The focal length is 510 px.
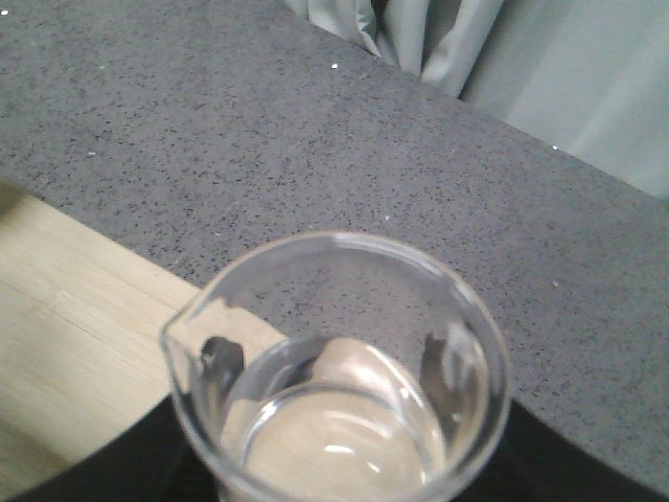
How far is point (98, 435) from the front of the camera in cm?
21.5

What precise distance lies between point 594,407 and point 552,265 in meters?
0.11

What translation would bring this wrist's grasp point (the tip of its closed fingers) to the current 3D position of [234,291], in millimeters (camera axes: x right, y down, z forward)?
(-27, -19, 13)

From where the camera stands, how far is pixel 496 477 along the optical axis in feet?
0.24

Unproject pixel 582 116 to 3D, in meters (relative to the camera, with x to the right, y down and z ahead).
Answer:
(0.217, -0.110, 0.459)

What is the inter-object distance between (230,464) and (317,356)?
22 mm

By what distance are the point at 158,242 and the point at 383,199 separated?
15.9 centimetres

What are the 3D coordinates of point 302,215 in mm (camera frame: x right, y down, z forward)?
(-24, -16, 344)

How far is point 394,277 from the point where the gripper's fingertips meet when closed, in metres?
0.03

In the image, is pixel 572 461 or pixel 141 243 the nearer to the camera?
pixel 572 461

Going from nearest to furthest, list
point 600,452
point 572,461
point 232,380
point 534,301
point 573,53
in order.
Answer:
point 572,461, point 232,380, point 600,452, point 534,301, point 573,53

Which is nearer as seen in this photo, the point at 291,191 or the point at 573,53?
the point at 291,191

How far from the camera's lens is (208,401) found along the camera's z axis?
0.09 meters

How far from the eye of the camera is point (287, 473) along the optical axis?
7.6cm

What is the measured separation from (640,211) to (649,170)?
4.1cm

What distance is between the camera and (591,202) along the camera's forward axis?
1.429ft

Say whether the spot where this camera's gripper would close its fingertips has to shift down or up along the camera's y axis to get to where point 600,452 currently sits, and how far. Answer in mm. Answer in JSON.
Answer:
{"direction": "down", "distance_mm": 87}

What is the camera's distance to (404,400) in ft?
0.28

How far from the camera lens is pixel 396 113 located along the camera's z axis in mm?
446

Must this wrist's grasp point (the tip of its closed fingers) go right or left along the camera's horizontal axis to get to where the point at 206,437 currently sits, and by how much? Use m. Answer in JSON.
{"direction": "left", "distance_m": 0.022}

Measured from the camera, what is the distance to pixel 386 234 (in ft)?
1.16

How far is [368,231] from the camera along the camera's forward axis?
350 mm

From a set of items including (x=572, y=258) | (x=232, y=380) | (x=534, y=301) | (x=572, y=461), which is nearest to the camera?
(x=572, y=461)

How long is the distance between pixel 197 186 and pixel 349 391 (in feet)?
0.91

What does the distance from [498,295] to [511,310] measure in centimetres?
1.3

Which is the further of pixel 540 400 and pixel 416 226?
pixel 416 226

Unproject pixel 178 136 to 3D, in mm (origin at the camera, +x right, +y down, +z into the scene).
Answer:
(-112, -72, 360)
